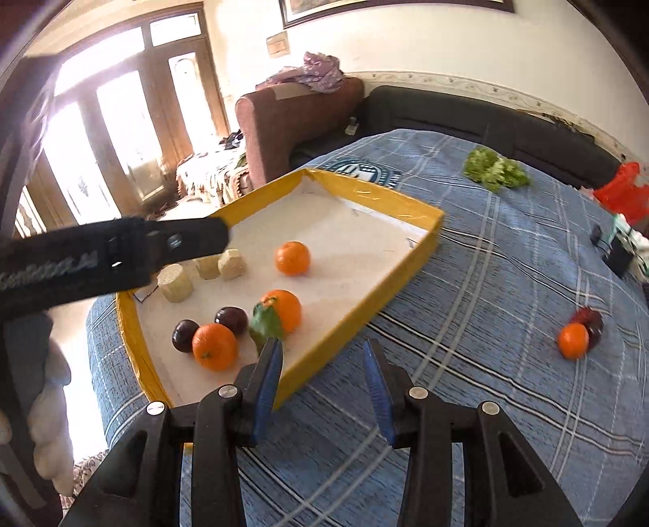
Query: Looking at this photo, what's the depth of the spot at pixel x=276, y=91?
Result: 41.2 inches
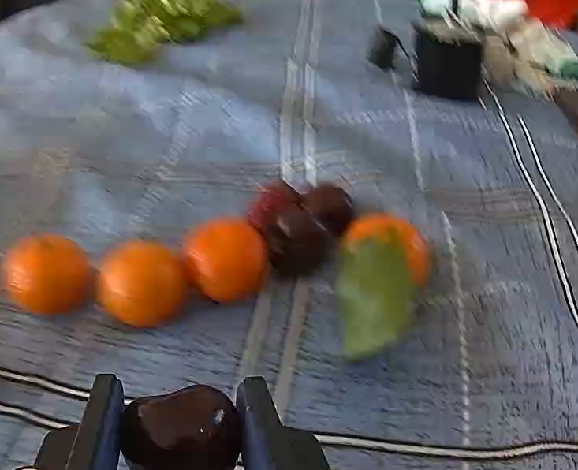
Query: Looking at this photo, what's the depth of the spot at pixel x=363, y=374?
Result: 6.9 inches
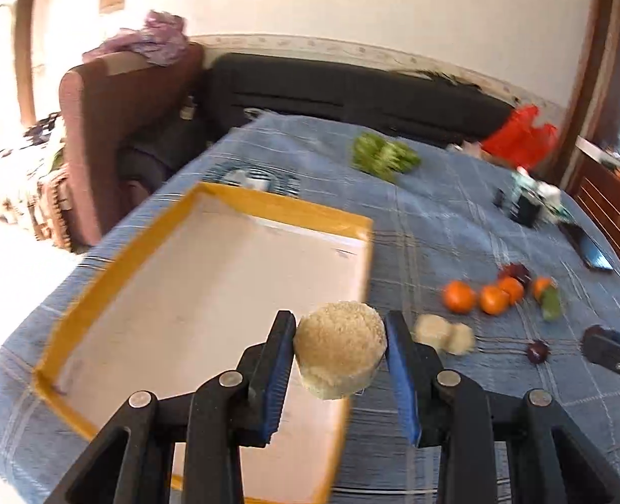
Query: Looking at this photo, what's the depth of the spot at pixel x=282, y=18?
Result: 55.6 inches
